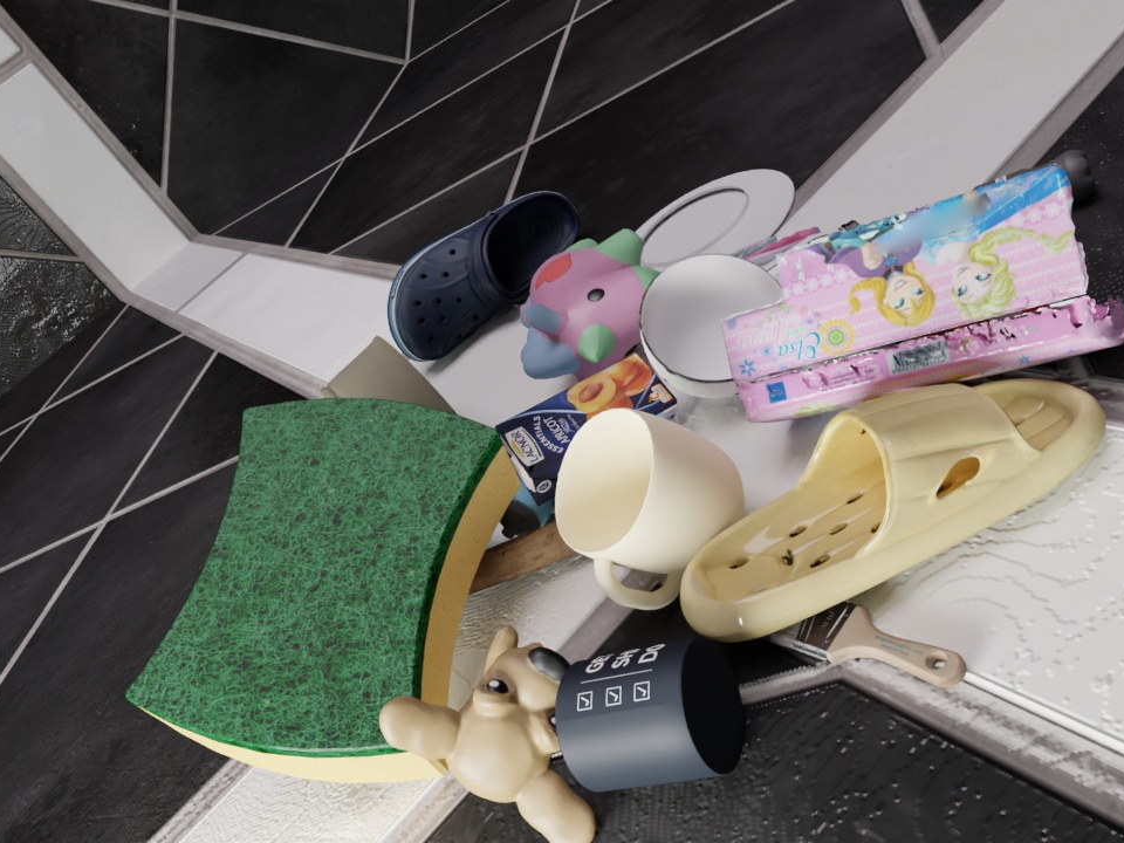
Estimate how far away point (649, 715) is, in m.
0.558
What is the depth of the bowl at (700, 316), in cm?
82.3
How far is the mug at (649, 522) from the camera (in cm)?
68.5
